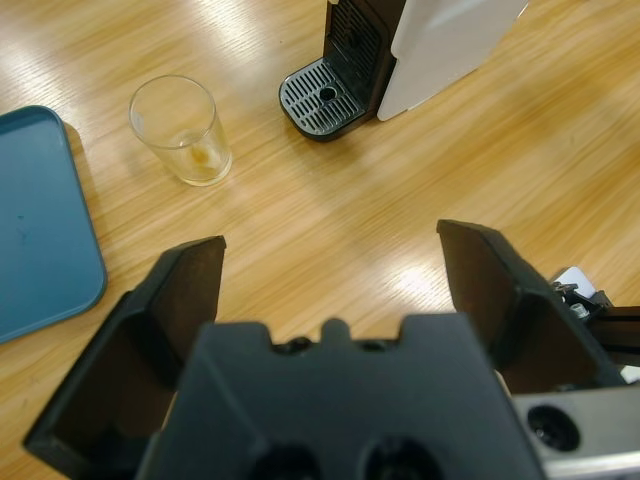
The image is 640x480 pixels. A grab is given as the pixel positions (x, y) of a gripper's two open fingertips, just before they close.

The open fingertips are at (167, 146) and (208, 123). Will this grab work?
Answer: No

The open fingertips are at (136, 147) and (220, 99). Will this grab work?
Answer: Yes

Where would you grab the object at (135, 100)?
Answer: [[135, 145], [223, 102]]

